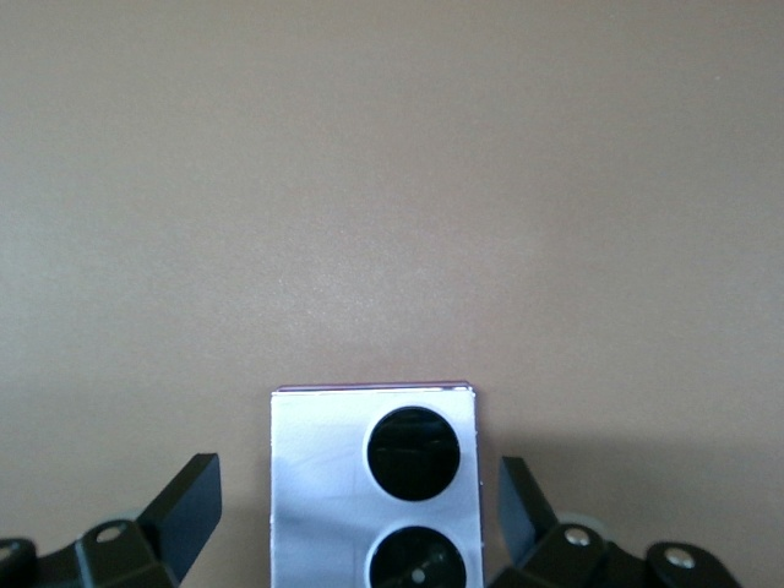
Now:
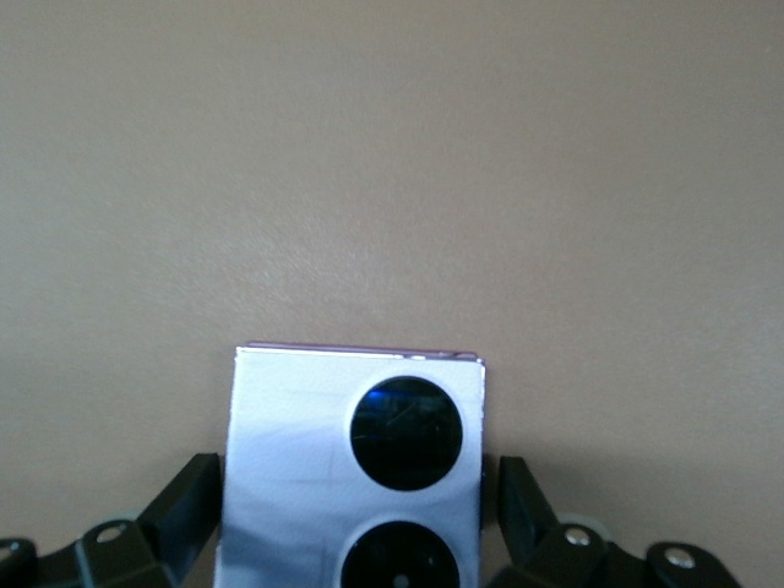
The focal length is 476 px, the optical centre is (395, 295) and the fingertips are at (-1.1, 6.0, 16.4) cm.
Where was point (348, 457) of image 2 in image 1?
[367, 476]
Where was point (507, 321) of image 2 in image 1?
[496, 348]
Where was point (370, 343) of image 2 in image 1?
[380, 378]
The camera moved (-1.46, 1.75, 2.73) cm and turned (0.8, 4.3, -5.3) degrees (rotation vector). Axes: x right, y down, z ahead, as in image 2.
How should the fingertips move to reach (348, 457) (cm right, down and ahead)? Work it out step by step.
In image 1: (367, 476)
Lens distortion: small
With the camera's turn undone = (367, 476) rotated by (-0.8, -4.3, 5.3) degrees = (314, 480)
Shift in x = 314 - 348 = -34 px
Pixels from centre = 314 - 395 = -81 px
Depth = (focal length × move right - pixels from centre × move ahead) / shift = (476 × (-1.46) - (-81) × 2.73) / (-34) = (-694.96 - (-221.13)) / (-34) = -473.83 / (-34) = 13.9 cm
Right of the camera = (x - centre x) × depth / focal length = (348 - 395) × 13.9 / 476 = -1.4 cm
Down from the camera = (y - centre y) × depth / focal length = (457 - 295) × 13.9 / 476 = 4.7 cm
Offset = (right, down, depth) - fingertips = (-1.4, 4.7, 13.9) - (-1.1, 6.0, 16.4) = (-0.3, -1.3, -2.5) cm
Would the fingertips close on that exact spot? maybe
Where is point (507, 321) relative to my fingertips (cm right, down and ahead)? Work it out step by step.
In image 1: (496, 348)
Lens distortion: small
With the camera's turn undone = (496, 348) rotated by (-0.8, -4.3, 5.3) degrees = (454, 361)
Shift in x = 454 - 507 = -53 px
Pixels from centre = 454 - 395 = 59 px
Depth = (focal length × move right - pixels from centre × move ahead) / shift = (476 × (-1.46) - 59 × 2.73) / (-53) = (-694.96 - 161.07) / (-53) = -856.03 / (-53) = 16.2 cm
Right of the camera = (x - centre x) × depth / focal length = (507 - 395) × 16.2 / 476 = 3.8 cm
Down from the camera = (y - centre y) × depth / focal length = (321 - 295) × 16.2 / 476 = 0.9 cm
Offset = (right, down, depth) - fingertips = (3.8, 0.9, 16.2) - (-1.1, 6.0, 16.4) = (4.9, -5.1, -0.2) cm
Would the fingertips close on that exact spot? no
